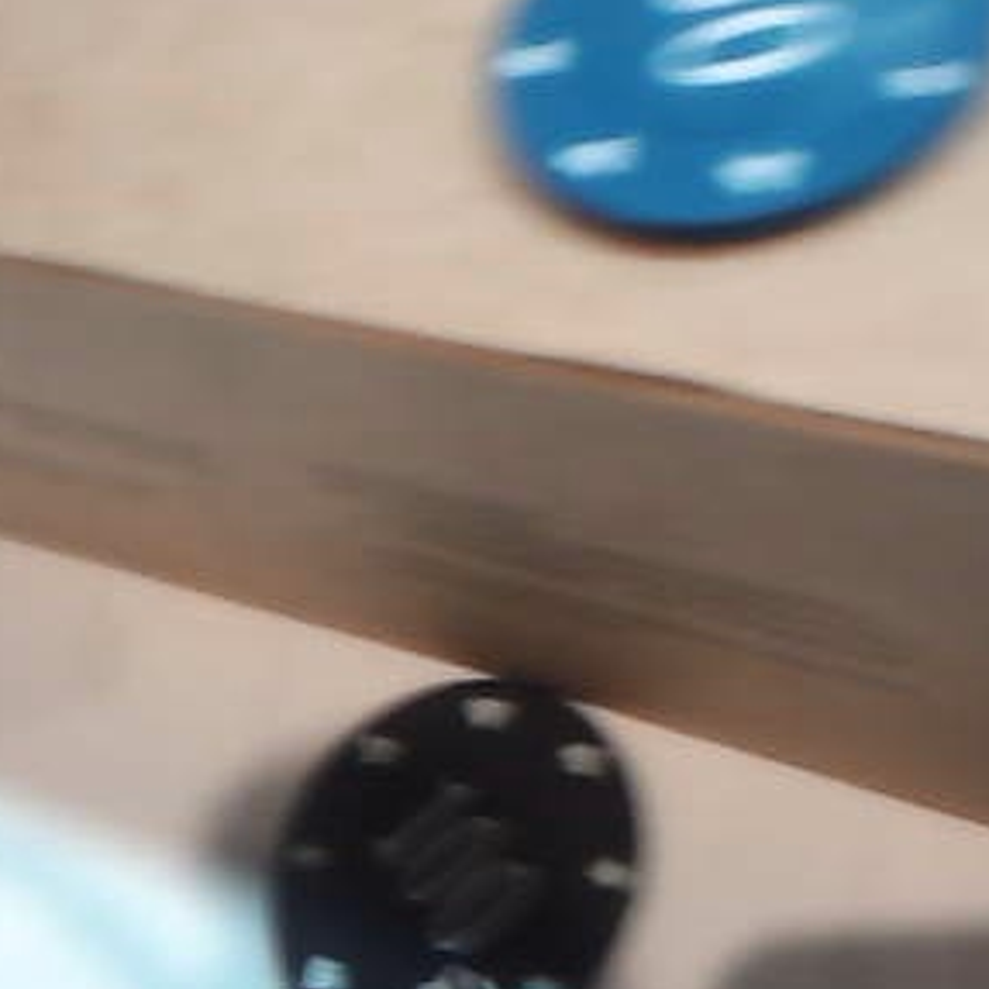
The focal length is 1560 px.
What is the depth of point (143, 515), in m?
0.170
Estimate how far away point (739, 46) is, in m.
0.112
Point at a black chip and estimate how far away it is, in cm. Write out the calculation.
Position in the image: (453, 863)
Opposite edges: (278, 885), (634, 841)
Size in the image = √((634 − 278)² + (885 − 841)²) = 359 px
Actual size ≈ 3.8 cm
Depth = focal length × actual size ÷ size in the image = 1560 × 3.8 ÷ 359 = 16.5 cm
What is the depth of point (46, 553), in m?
0.198
